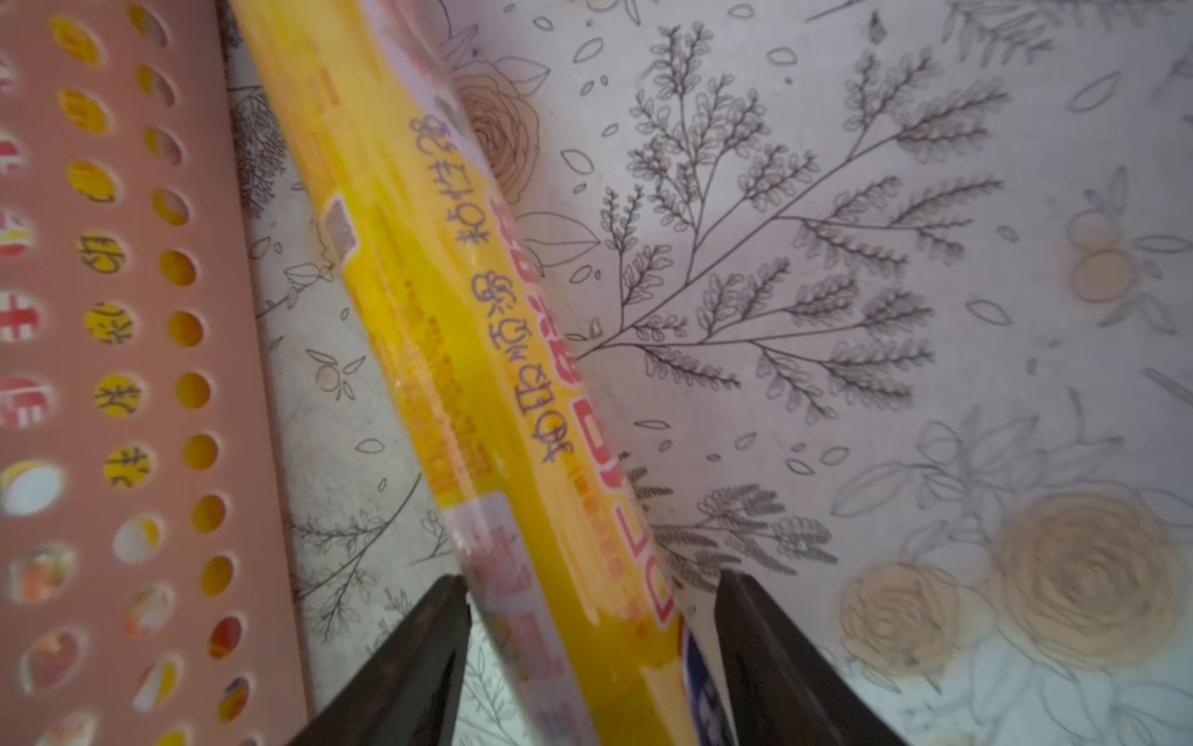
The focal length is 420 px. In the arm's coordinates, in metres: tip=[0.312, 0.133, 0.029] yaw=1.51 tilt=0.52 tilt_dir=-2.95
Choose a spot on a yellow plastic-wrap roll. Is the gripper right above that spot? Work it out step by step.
Yellow plastic-wrap roll: pixel (561, 563)
Spot straight below the gripper: (591, 607)
Offset right in the picture: about -0.004 m
Offset up in the picture: about 0.016 m
Picture right, in the arm's axes = (cos(yaw), sin(yaw)) = (cos(1.51), sin(1.51)) = (0.061, 0.998)
Picture up, in the arm's axes = (-sin(yaw), cos(yaw)) = (-0.998, 0.061)
Move = offset right * picture right + offset up * picture up = -0.004 * (0.061, 0.998) + 0.016 * (-0.998, 0.061) = (-0.016, -0.003) m
New position = tip + move = (0.312, 0.133) + (-0.016, -0.003) = (0.296, 0.130) m
Length of the move = sqrt((-0.016)^2 + (-0.003)^2) = 0.016 m
Lined up (within 0.02 m)? 0.016 < 0.02, so yes
